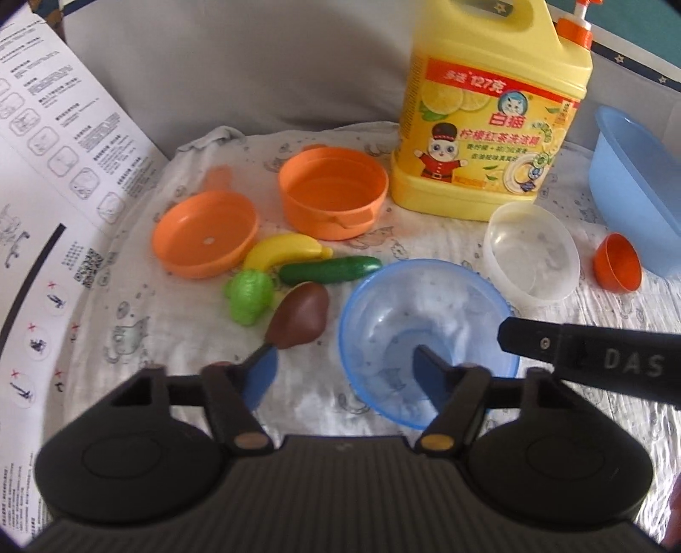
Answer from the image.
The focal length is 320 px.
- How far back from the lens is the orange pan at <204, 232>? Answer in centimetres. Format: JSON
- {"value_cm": 25.7}
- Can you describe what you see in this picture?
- Your black gripper is over a patterned pale cloth holding a clear blue bowl, two orange dishes, toy-like food including a banana and a cucumber, a whitish translucent bowl, a small orange-red cup and a big yellow pump bottle, with a printed sheet on the left and a blue basin on the right.
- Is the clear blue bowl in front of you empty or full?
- Empty
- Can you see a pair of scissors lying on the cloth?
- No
